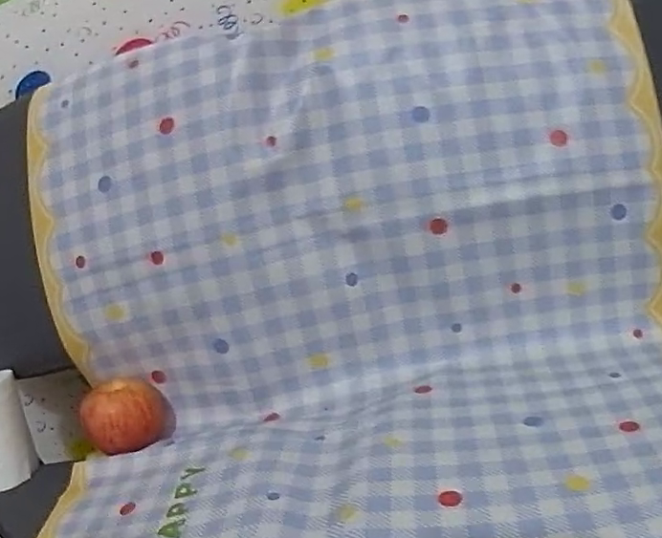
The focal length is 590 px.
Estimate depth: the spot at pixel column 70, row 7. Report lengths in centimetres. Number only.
59.9

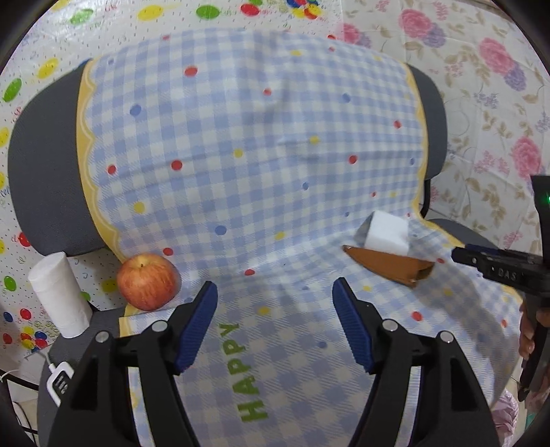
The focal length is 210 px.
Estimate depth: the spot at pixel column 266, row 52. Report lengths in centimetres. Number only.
20.4

